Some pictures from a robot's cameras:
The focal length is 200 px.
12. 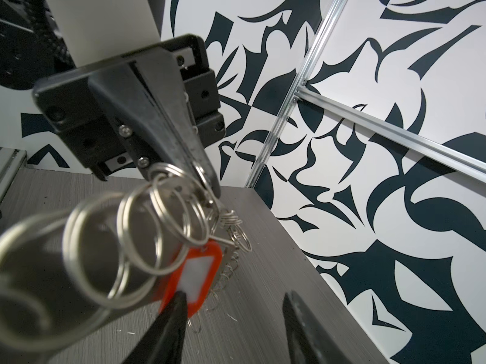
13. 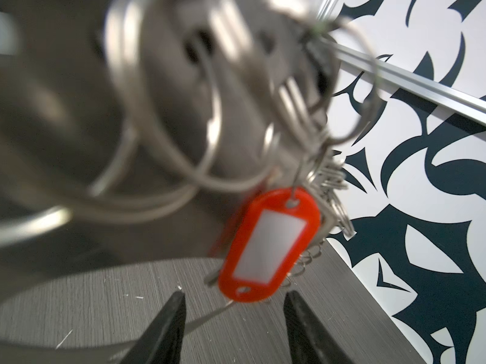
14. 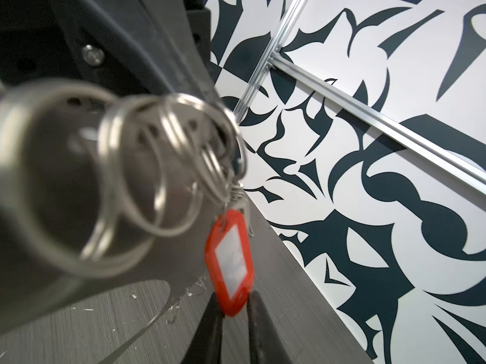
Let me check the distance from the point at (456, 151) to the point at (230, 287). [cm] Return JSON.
{"estimate_cm": 57.2}

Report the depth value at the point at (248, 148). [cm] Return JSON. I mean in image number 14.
{"estimate_cm": 80.3}

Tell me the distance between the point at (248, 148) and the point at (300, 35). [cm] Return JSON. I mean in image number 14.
{"estimate_cm": 38.7}

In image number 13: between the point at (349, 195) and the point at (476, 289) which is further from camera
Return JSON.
{"estimate": "point at (349, 195)"}

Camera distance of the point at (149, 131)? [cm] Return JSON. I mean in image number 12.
{"estimate_cm": 8.9}

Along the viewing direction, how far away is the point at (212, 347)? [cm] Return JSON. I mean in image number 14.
{"estimate_cm": 6.4}

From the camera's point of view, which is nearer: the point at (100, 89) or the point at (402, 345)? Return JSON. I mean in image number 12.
{"estimate": "point at (100, 89)"}

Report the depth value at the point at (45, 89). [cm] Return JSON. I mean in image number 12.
{"estimate_cm": 9.5}

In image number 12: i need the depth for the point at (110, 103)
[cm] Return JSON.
{"estimate_cm": 9.5}

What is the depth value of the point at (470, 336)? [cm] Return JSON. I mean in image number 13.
{"estimate_cm": 41.1}

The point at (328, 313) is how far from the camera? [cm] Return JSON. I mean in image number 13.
{"estimate_cm": 40.8}

